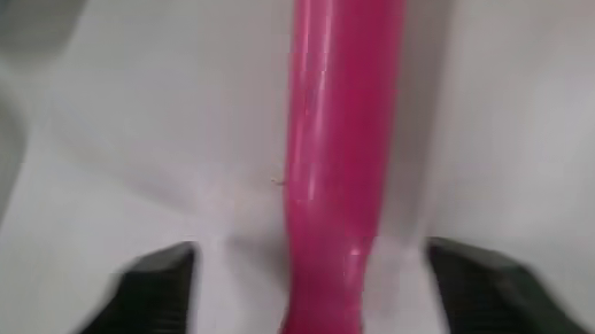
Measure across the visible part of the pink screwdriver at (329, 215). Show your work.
Real size: about 2.0 cm
Opposite edges: (285, 213), (378, 219)
Apparent size = sqrt((378 - 285)^2 + (219 - 213)^2) = 93 px
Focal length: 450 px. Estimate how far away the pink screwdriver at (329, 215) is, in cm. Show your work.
Distance from the camera = focal length * real size / apparent size = 450 * 2.0 / 93 = 9.7 cm
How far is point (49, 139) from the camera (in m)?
0.106
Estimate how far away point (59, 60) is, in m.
0.101
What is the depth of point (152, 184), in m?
0.106
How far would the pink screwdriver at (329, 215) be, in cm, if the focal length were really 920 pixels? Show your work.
Distance from the camera = focal length * real size / apparent size = 920 * 2.0 / 93 = 19.8 cm
